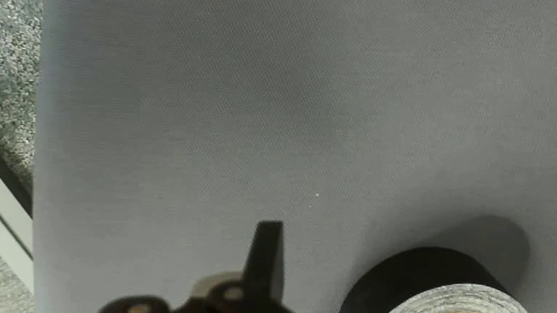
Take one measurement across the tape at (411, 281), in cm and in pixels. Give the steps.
Actual size: about 10.7 cm
Edges: (340, 308), (514, 300)
Apparent size = sqrt((514 - 340)^2 + (308 - 300)^2) = 174 px
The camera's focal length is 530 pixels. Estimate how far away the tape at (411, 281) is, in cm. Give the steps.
Depth = focal length * actual size / apparent size = 530 * 10.7 / 174 = 32.6 cm
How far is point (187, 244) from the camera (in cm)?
31.6
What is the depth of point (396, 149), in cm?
31.8
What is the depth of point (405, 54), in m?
0.30
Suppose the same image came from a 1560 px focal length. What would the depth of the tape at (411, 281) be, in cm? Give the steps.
Depth = focal length * actual size / apparent size = 1560 * 10.7 / 174 = 95.9 cm
